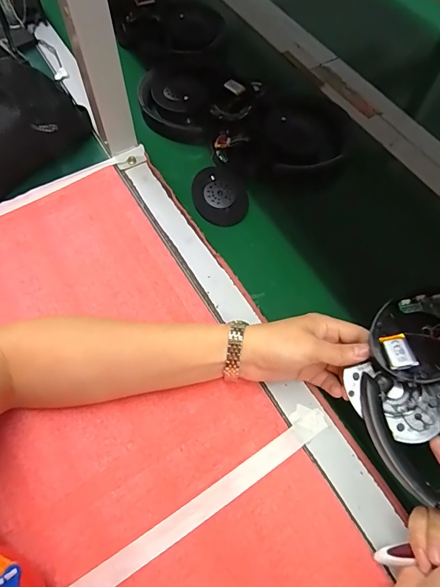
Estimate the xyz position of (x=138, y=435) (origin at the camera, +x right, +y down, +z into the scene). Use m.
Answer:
(-0.075, 0.131, 0.354)

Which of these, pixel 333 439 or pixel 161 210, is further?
pixel 161 210

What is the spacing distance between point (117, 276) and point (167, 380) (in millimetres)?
147

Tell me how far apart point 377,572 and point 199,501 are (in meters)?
0.155

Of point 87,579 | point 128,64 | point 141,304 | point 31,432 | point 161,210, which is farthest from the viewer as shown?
point 128,64

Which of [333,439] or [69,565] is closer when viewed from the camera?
[69,565]

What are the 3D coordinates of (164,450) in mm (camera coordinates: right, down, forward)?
(-51, 143, 348)

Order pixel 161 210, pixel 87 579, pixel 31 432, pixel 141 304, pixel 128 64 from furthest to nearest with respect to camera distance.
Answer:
pixel 128 64
pixel 161 210
pixel 141 304
pixel 31 432
pixel 87 579

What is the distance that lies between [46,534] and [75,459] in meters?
0.060

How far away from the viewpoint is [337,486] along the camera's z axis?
13.63 inches

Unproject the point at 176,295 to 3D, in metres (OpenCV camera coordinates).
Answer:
(-0.049, 0.002, 0.423)

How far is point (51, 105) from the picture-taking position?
0.499m

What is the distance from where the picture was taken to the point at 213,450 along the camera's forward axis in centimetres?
34.8

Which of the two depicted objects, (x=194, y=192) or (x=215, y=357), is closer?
(x=215, y=357)

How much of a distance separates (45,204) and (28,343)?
0.745 feet

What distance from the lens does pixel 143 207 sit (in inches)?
19.25

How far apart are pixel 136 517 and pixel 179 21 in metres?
0.725

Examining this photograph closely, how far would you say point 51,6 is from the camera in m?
0.776

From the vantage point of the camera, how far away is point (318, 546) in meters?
0.318

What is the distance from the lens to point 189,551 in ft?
1.030

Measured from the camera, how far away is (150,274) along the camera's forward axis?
1.431 ft

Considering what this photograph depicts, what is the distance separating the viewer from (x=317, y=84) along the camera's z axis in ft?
1.998

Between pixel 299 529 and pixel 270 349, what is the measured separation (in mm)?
153
